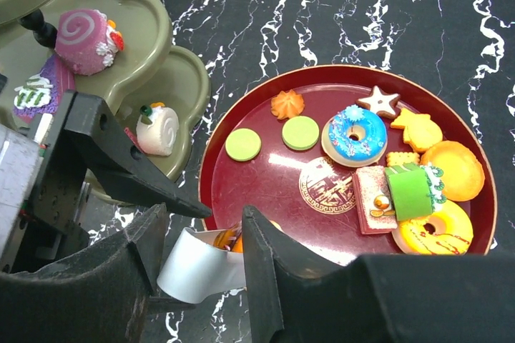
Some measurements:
If a hook dragged the yellow donut horizontally until it reached the nearer side edge of the picture, would it move left or right?
(a) left (b) right
(b)
In a 180-degree rotated copy of this photo, is the gripper to the left of the yellow donut?
(a) no (b) yes
(a)
